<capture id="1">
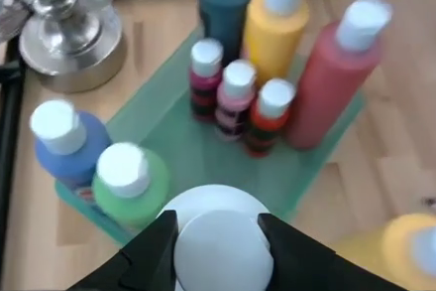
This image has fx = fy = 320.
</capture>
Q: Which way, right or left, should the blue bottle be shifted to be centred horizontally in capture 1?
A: Right.
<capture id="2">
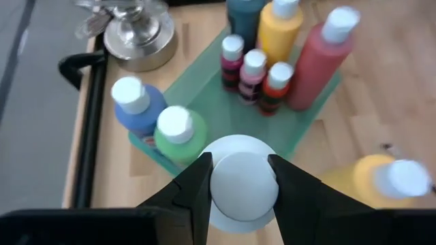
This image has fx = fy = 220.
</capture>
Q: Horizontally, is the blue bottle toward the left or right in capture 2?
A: Left.
